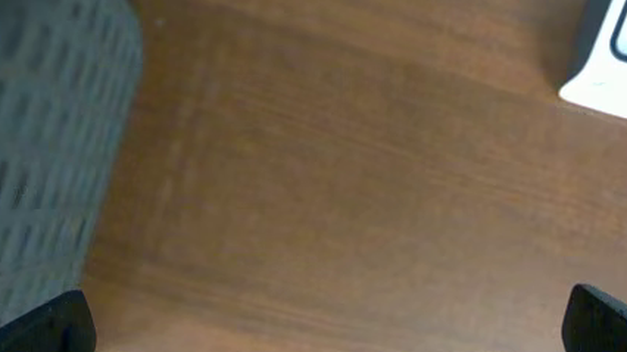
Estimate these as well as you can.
Question: How far is it from the point at (221, 96) over to the point at (115, 176)? Measure in inches. Just the number.
Answer: 5

Question: Depth to the point at (218, 251), please. Measure in inches. Just the number.
Answer: 17

Question: Find the real distance, not the image one, between the point at (564, 27) and the point at (381, 36). Measure in inches. Just the number.
Answer: 7

Question: Camera distance of the point at (557, 105)? Measure in inches. Just the number.
Answer: 17

Question: Looking at this photo, what's the depth of the point at (221, 96)? Measure in inches. Just the number.
Answer: 17

Question: the camera and the point at (115, 176) less than 10 inches apart? (yes/no)
Answer: No.

